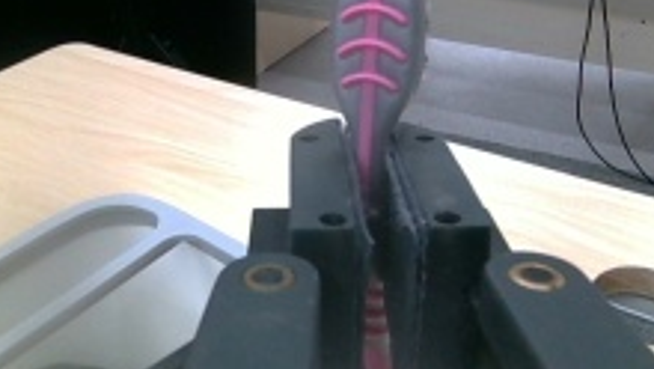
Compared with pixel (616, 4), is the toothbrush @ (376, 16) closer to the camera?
Yes.
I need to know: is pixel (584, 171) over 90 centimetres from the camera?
Yes.
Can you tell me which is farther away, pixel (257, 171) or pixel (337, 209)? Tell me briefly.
It would be pixel (257, 171).
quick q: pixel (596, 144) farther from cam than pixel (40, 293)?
Yes.
